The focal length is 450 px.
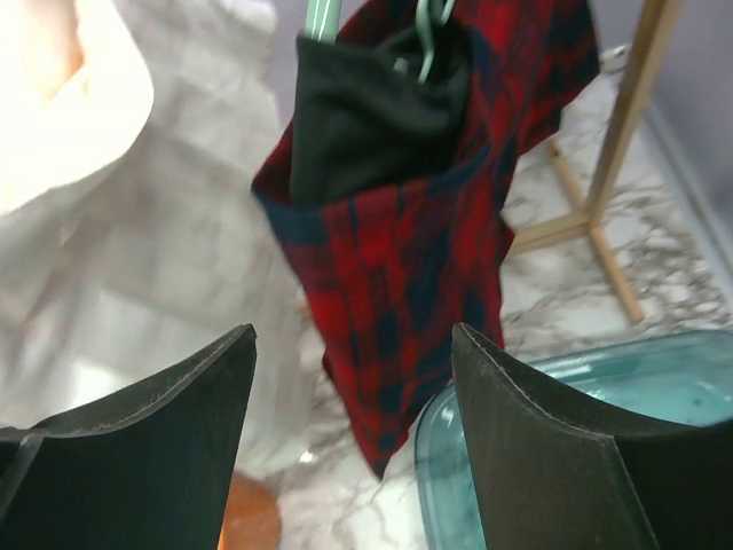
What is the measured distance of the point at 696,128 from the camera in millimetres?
581

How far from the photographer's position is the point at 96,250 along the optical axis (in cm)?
28.8

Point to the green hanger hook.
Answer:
(426,34)

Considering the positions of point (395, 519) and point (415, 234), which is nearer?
point (415, 234)

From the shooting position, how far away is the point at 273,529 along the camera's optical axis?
521 millimetres

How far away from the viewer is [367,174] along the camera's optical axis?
0.586ft

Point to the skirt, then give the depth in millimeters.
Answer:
(424, 253), 227 millimeters

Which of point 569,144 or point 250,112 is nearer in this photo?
point 250,112

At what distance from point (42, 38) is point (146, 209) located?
0.367 feet

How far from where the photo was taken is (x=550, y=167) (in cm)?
63.1

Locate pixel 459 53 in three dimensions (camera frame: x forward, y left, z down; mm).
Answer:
(239, -48, -120)

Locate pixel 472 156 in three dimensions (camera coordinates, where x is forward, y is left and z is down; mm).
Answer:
(195, -45, -52)

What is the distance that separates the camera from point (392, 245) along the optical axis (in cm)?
19.6

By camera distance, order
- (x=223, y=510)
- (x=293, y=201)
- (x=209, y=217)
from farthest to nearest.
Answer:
1. (x=209, y=217)
2. (x=293, y=201)
3. (x=223, y=510)

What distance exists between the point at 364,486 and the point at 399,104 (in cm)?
48.6

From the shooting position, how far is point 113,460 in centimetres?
6.8

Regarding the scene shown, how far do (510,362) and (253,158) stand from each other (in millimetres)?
353

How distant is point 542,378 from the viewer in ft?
0.319

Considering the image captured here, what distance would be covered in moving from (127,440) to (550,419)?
0.069 m
